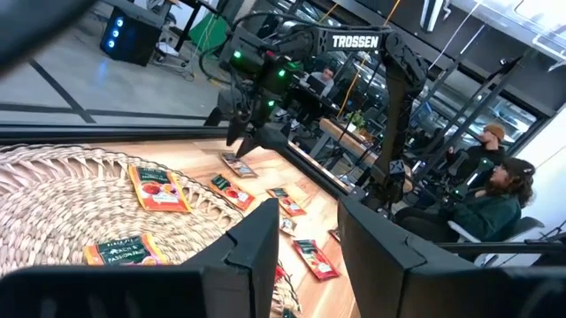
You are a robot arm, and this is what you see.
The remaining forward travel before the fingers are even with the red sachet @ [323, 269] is 26.0 centimetres.
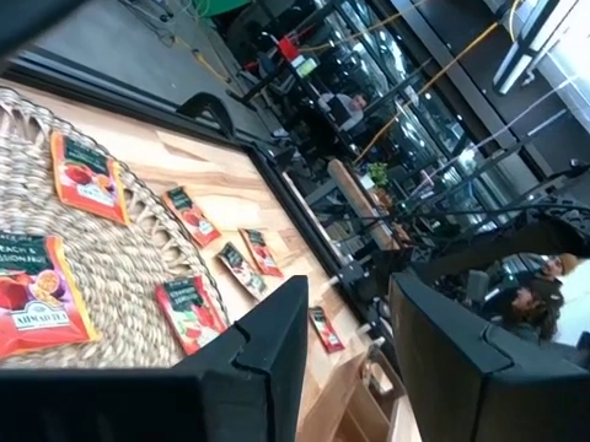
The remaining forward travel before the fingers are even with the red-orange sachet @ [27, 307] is 9.3 centimetres.
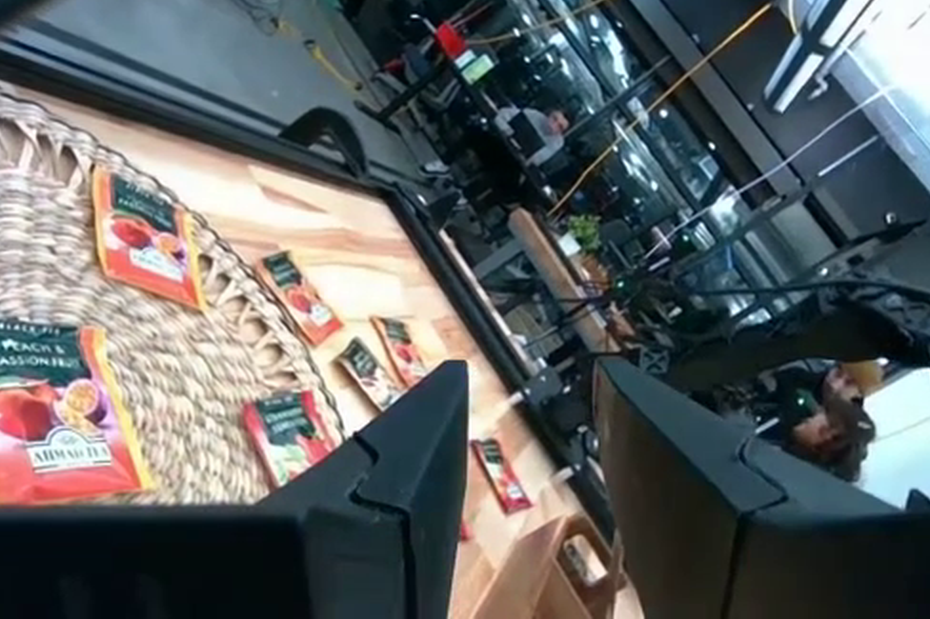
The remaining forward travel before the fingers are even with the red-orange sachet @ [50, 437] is 9.3 centimetres.
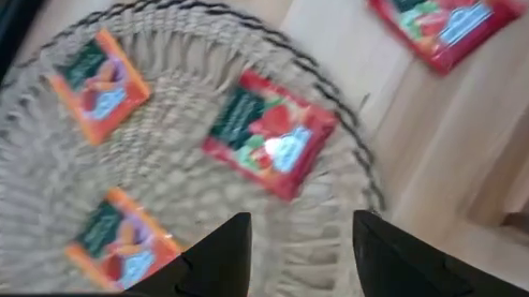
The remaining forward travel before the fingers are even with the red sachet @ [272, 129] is 13.4 centimetres.
